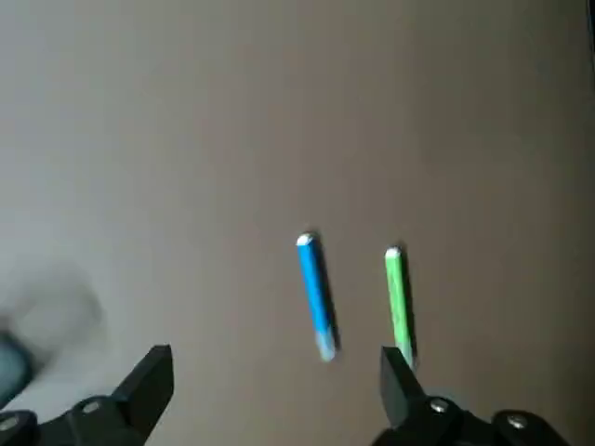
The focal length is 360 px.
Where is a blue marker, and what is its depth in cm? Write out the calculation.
Location: (315, 295)
Edges: (304, 233), (328, 361)
Size in pixels = sqrt((328 - 304)^2 + (361 - 233)^2) = 130 px
True size: about 14.2 cm
Depth = focal length * true size / size in pixels = 360 * 14.2 / 130 = 39.3 cm
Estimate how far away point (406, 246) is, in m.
0.373
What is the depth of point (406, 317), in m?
0.375
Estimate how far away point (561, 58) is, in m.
0.354
